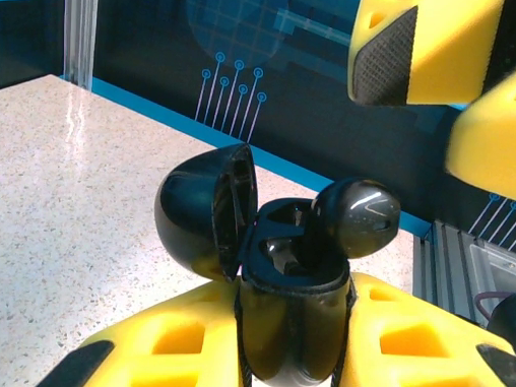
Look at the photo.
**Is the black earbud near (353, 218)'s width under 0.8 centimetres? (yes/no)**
No

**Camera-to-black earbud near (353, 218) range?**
7.1 centimetres

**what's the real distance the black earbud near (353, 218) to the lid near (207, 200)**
2.6 centimetres

